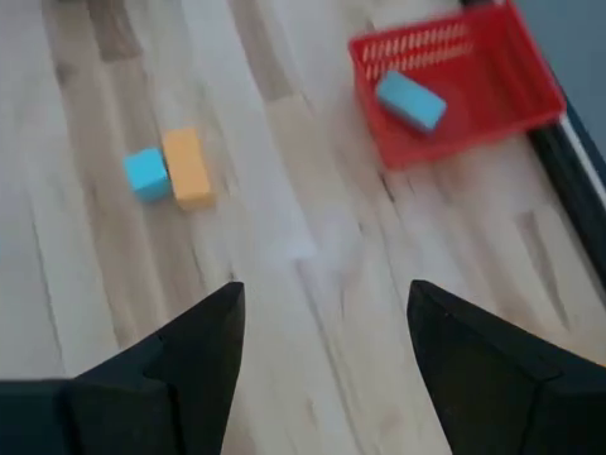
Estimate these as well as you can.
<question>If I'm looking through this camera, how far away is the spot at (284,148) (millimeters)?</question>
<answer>It's 370 mm away.</answer>
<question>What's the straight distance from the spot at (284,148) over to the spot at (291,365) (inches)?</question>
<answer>approx 7.4 in</answer>
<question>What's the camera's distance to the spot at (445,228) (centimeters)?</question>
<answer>Estimated at 36.2 cm.</answer>
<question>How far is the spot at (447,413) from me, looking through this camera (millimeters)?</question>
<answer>Estimated at 84 mm.</answer>
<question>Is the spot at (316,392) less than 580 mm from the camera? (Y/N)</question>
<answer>Y</answer>
